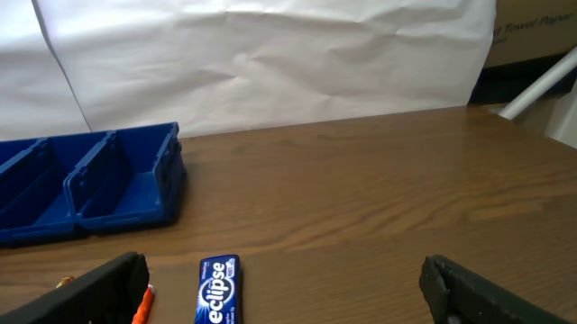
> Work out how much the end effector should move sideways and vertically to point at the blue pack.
Left by 5.8 centimeters; down by 15.0 centimeters.
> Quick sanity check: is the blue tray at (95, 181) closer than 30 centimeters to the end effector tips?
No.
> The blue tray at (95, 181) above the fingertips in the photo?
Yes.
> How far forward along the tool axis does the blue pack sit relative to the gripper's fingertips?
8.5 centimeters.
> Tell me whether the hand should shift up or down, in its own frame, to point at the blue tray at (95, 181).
Down.
